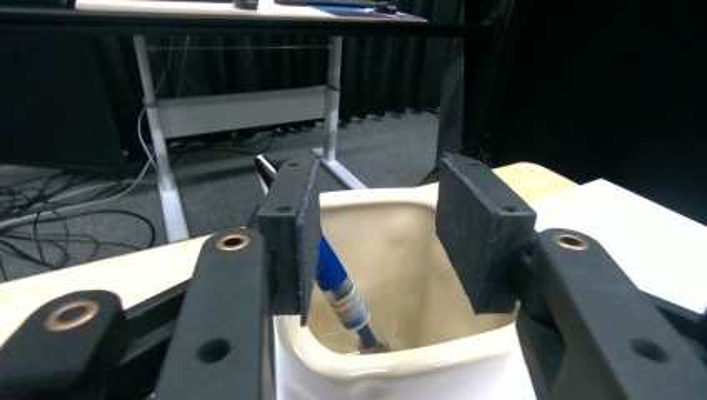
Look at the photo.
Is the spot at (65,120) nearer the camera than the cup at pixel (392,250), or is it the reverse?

The cup at pixel (392,250)

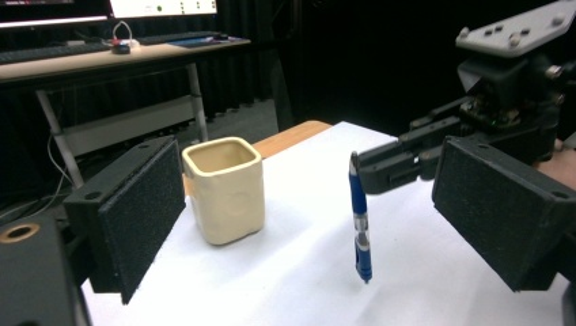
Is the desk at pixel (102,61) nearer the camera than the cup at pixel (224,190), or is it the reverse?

The cup

